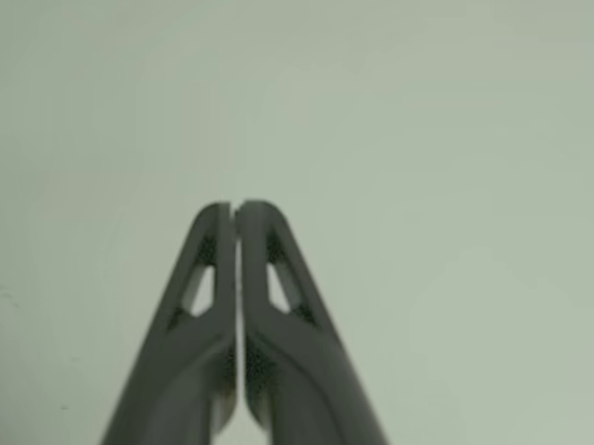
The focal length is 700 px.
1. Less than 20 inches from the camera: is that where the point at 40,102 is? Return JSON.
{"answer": false}
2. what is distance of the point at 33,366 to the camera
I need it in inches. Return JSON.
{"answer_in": 36.3}
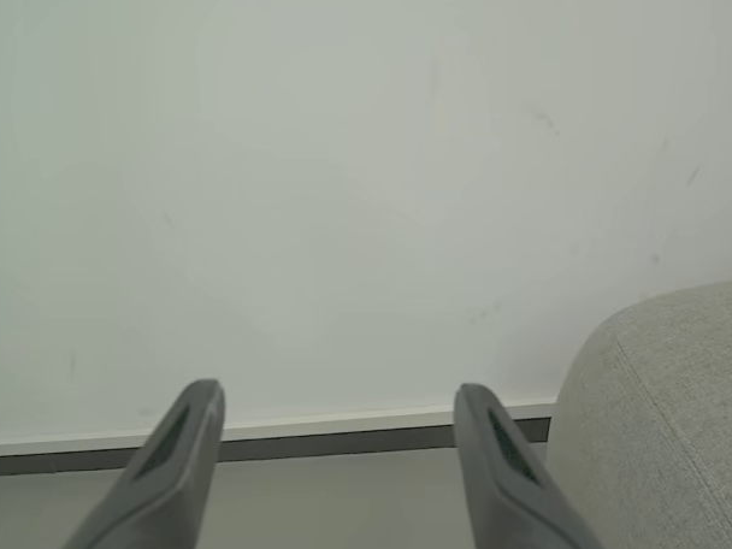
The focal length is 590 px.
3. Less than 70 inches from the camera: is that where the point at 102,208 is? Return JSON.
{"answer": true}
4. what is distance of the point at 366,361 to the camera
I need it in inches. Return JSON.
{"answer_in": 30.5}
